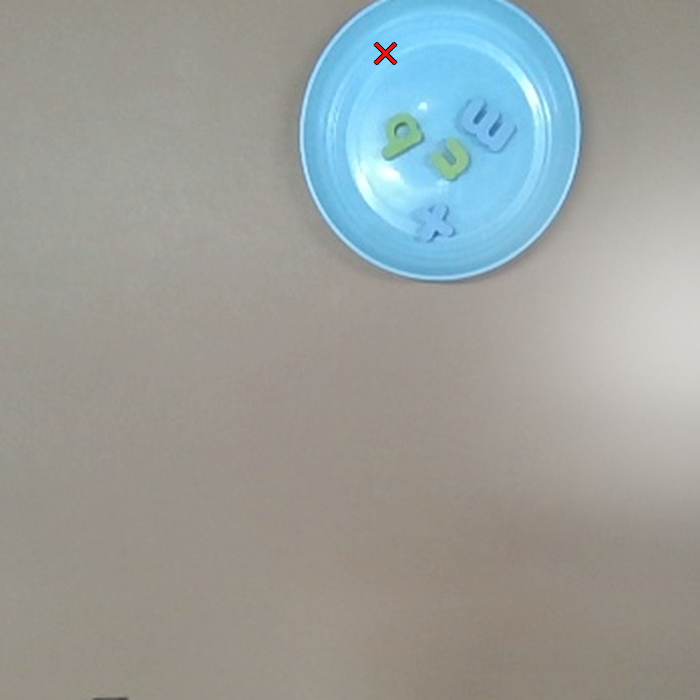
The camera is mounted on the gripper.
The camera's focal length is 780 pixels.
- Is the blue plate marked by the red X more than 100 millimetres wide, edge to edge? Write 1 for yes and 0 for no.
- 1
